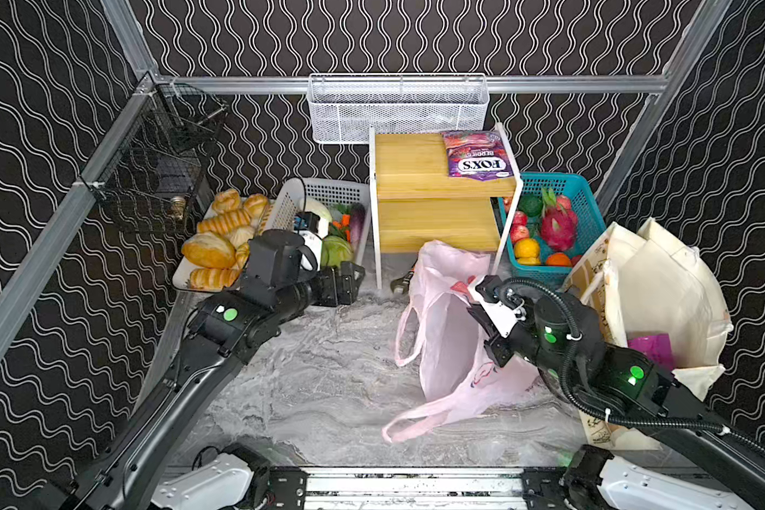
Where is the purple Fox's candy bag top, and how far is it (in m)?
(476, 155), 0.820 m
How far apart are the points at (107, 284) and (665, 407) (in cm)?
93.9
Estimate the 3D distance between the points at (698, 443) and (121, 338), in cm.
98.5
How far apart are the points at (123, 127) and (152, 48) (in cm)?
21.7
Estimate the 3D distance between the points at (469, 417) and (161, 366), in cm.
72.3
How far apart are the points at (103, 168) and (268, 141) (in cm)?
43.2
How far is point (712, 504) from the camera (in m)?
0.52
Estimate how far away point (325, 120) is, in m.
0.88
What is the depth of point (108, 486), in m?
0.39
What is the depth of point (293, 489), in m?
0.76
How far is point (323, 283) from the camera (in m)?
0.62
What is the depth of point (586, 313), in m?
0.48
